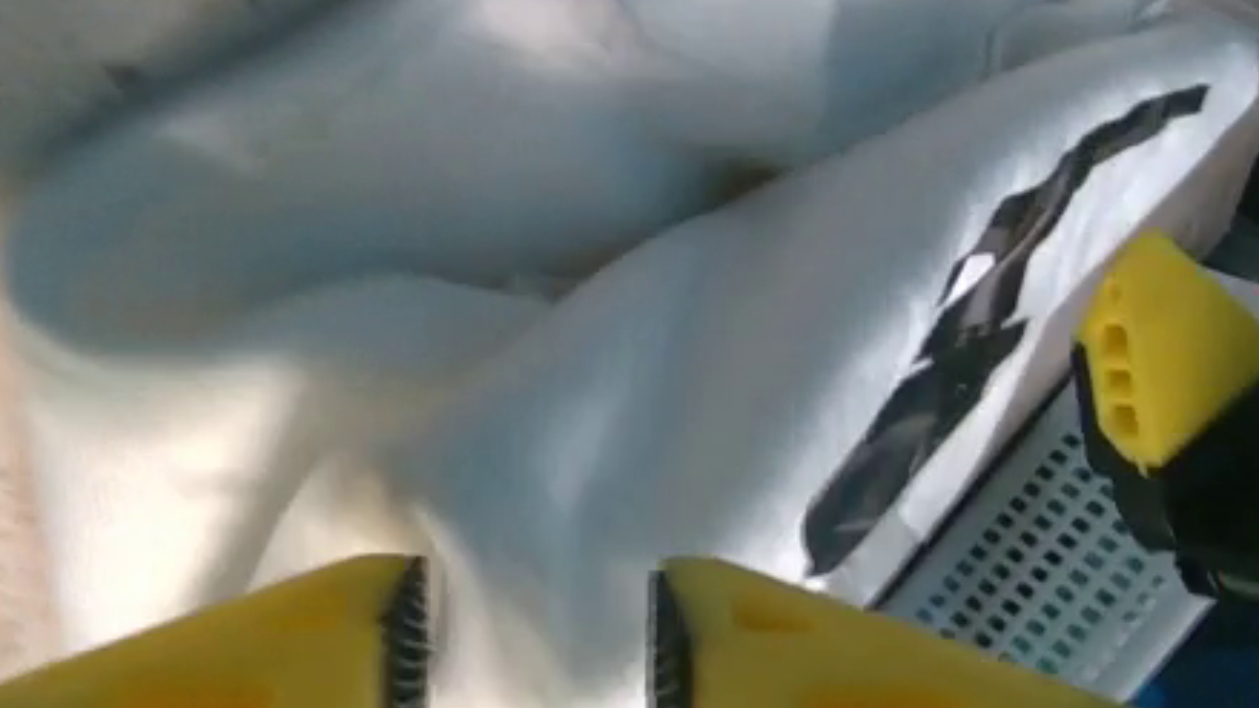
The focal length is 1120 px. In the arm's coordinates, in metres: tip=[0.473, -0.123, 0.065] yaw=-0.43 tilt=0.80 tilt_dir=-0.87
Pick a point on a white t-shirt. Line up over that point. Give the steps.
White t-shirt: at (552, 265)
Going straight down, the gripper lands at: (290, 358)
Gap right in the picture ~ 0.045 m
Gap up in the picture ~ -0.028 m, ignoring height (the point only appears above the landing spot because of the viewpoint)
Picture right, in the arm's axes = (cos(yaw), sin(yaw)) = (cos(-0.43), sin(-0.43)) = (0.909, -0.417)
Picture up, in the arm's axes = (-sin(yaw), cos(yaw)) = (0.417, 0.909)
Move = gap right * picture right + gap up * picture up = 0.045 * (0.909, -0.417) + (-0.028) * (0.417, 0.909) = (0.029, -0.044) m
Target = tip + move = (0.473, -0.123) + (0.029, -0.044) = (0.502, -0.167) m
Distance to move = sqrt(0.029**2 + (-0.044)**2) = 0.053 m
Lined up before moving (within 0.02 m)? 0.053 >= 0.02, so no
